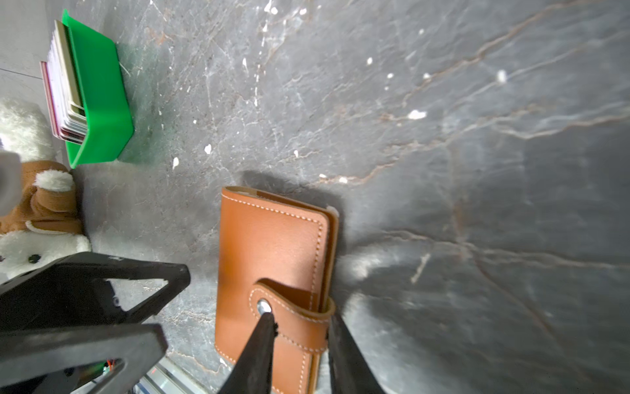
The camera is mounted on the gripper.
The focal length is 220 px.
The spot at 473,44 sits 8 cm from the camera.
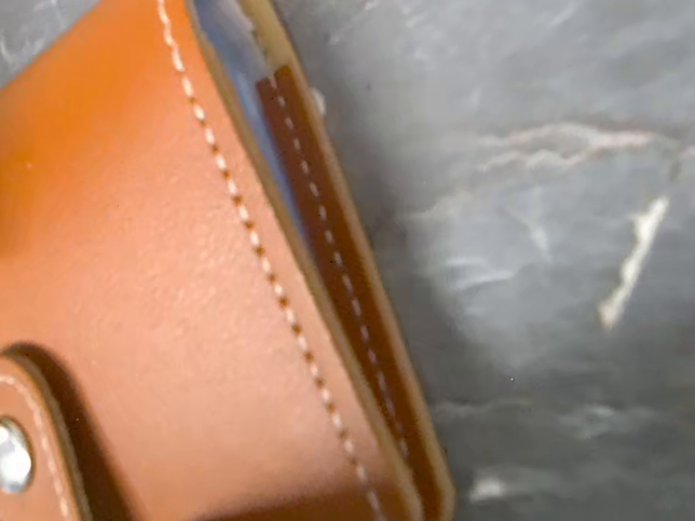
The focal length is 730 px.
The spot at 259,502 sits 9 cm from the camera.
